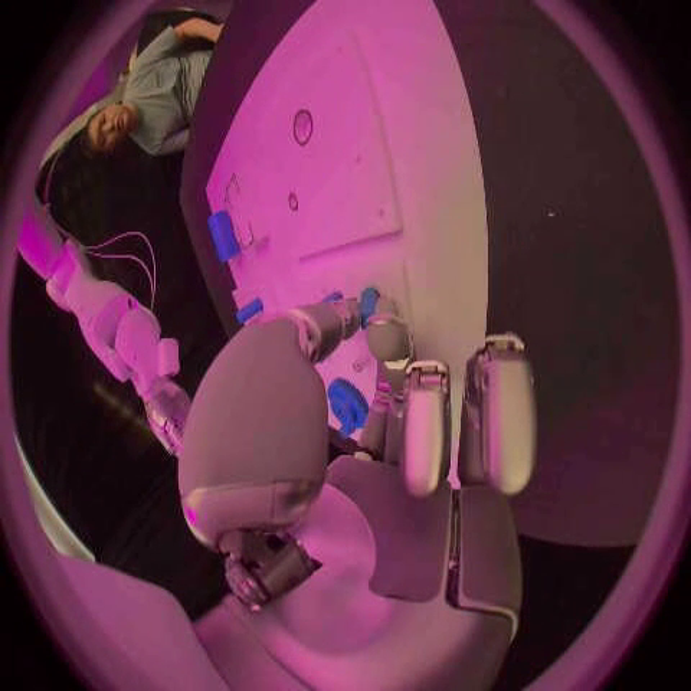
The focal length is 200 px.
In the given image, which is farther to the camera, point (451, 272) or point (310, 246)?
point (310, 246)

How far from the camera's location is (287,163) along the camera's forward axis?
13.2cm

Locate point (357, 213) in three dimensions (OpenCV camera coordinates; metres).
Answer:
(0.006, -0.070, 0.119)

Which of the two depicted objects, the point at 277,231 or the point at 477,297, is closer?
the point at 477,297

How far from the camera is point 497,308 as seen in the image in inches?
3.85

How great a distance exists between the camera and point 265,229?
0.621 feet

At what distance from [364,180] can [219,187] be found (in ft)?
0.861

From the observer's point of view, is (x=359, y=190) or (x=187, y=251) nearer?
(x=359, y=190)

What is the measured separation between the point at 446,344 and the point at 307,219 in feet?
0.442

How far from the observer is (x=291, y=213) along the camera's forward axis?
15.5 cm

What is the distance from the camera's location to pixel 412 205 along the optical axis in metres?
0.102

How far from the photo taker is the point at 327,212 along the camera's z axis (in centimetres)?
13.2

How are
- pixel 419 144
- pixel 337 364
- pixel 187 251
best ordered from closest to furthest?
1. pixel 419 144
2. pixel 337 364
3. pixel 187 251

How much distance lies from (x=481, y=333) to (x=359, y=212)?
0.338 feet

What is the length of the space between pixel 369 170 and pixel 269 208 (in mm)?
117

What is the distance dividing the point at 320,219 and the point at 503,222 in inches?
4.91

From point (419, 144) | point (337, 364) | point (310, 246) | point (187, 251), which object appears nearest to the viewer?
point (419, 144)

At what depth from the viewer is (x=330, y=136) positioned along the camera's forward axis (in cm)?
10.3

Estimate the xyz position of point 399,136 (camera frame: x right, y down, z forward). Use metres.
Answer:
(0.029, -0.097, 0.086)

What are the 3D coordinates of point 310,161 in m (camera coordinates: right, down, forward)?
(-0.029, -0.110, 0.120)

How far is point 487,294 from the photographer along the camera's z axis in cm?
9.9

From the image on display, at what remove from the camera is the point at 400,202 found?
0.346 ft

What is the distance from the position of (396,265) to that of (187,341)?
683 millimetres
